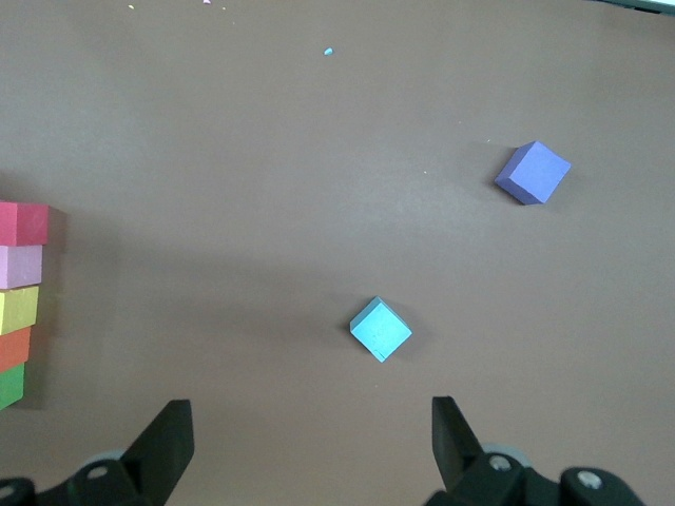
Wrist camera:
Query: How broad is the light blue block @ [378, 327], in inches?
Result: About 2.8 in across.
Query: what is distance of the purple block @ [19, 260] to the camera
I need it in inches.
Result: It's roughly 22.4 in from the lens.
